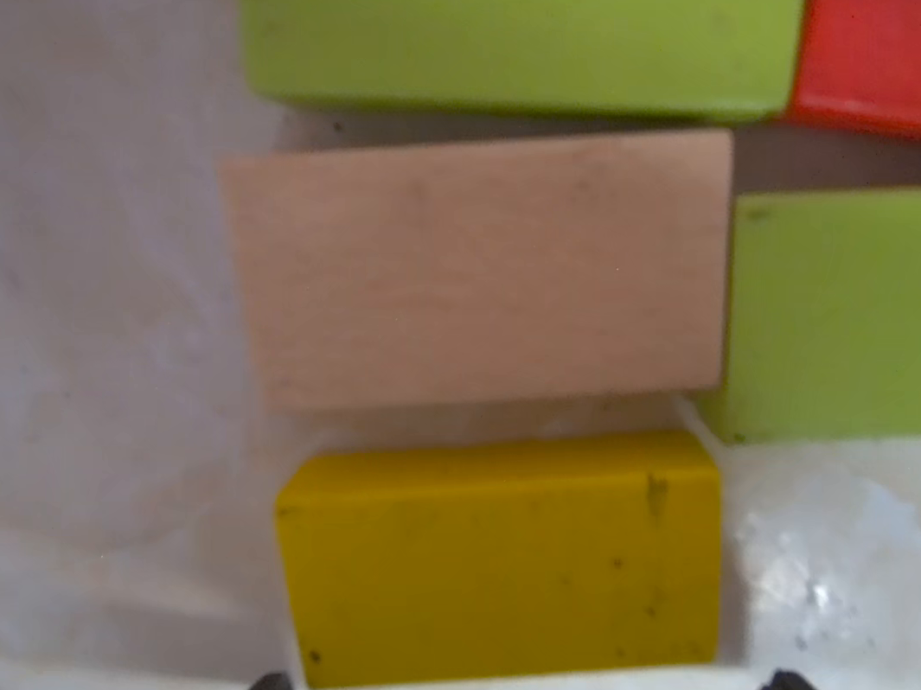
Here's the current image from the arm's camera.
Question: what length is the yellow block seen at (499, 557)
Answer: approximately 6.1 centimeters

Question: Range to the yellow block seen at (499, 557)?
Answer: approximately 8.2 centimeters

